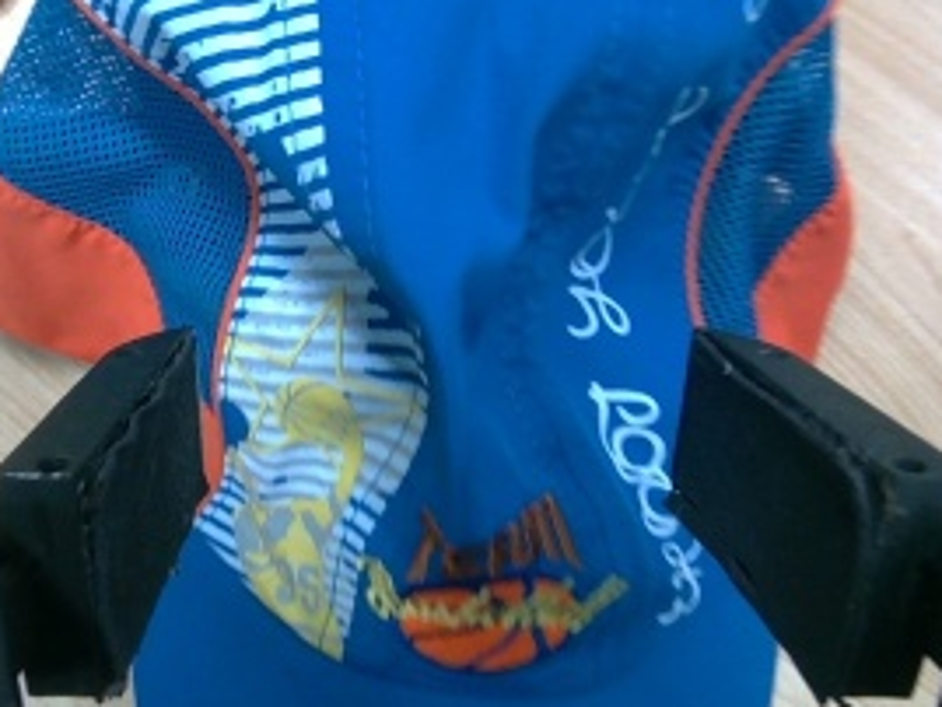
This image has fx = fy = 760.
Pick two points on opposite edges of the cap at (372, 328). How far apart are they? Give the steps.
Real size ~ 20.5 cm
Opposite edges: (1, 328), (821, 328)
Apparent size = 821 - 1 = 820 px
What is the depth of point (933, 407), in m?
0.203
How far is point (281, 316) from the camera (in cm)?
12.9
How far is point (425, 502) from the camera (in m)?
0.127
